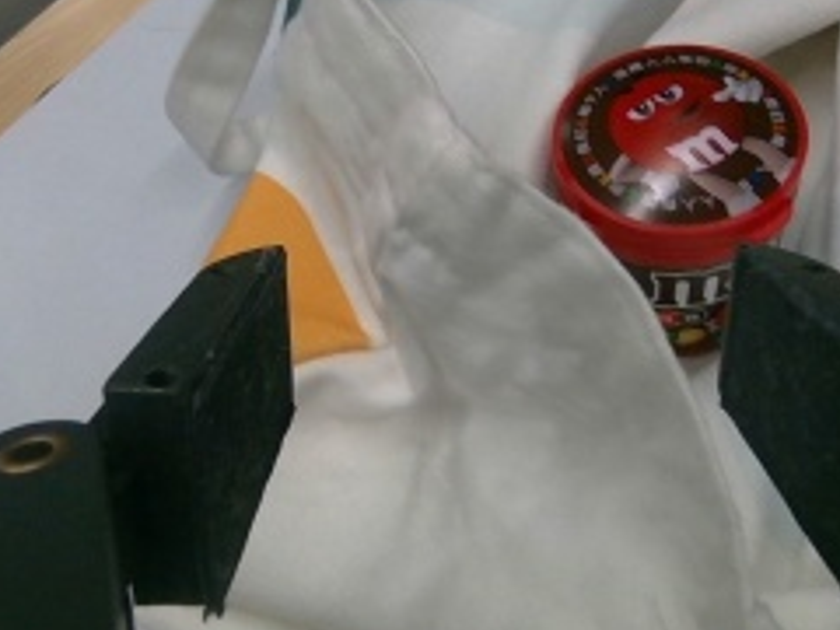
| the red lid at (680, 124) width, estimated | 0.06 metres. |
